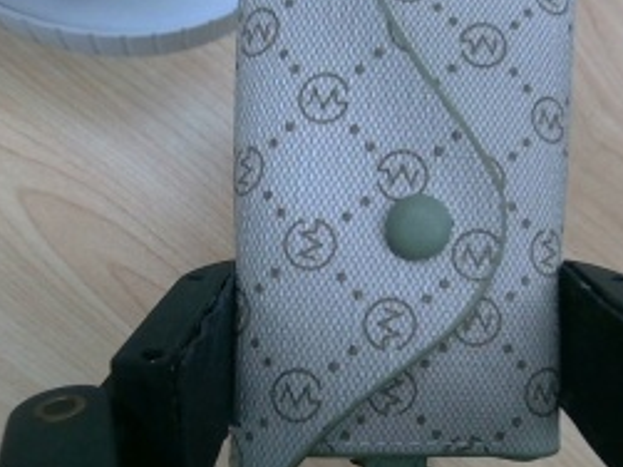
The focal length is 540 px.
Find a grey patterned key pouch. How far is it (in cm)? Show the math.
Pixel: (403, 58)
Edge pixels: (237, 225), (560, 230)
Size in pixels = sqrt((560 - 237)^2 + (230 - 225)^2) = 323 px
Physical size: about 5.4 cm
Depth = focal length * physical size / size in pixels = 540 * 5.4 / 323 = 9.0 cm
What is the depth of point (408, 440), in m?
0.089
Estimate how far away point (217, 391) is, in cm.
8.1
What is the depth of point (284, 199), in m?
0.087
